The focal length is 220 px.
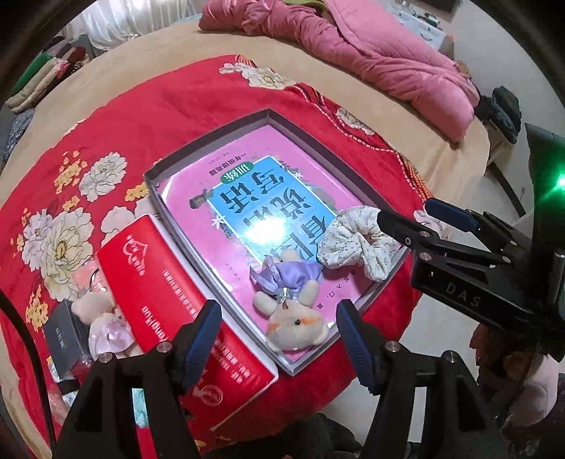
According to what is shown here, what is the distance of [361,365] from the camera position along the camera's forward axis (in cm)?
7.7

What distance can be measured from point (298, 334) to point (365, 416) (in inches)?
30.68

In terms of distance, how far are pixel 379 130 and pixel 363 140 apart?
88 millimetres

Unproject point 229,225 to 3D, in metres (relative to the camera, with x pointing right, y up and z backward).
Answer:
(-0.061, 0.025, -0.253)

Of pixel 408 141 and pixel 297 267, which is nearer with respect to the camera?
pixel 297 267

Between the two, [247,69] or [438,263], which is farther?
[247,69]

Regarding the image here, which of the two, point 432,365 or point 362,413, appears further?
point 362,413

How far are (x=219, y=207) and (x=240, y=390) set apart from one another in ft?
0.682

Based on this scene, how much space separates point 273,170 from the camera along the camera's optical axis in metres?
0.289

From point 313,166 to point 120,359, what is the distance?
309mm

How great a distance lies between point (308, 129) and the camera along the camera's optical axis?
32.2 centimetres

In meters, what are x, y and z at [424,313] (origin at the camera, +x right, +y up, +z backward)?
(0.595, -0.274, -0.721)

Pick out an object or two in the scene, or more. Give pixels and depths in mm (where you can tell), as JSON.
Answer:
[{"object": "shallow grey tray", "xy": [226, 129], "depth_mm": 286}, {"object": "purple dress", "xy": [299, 274], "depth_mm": 209}, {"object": "small dark box", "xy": [64, 335]}, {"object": "red box", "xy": [177, 311], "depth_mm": 140}, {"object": "scrunchie", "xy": [357, 244], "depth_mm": 221}]

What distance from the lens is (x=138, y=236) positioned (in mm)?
155

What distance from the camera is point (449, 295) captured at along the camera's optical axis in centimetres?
8.5

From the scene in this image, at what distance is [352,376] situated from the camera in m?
0.226

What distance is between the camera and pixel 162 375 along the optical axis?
0.059 m

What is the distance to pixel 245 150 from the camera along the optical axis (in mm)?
297
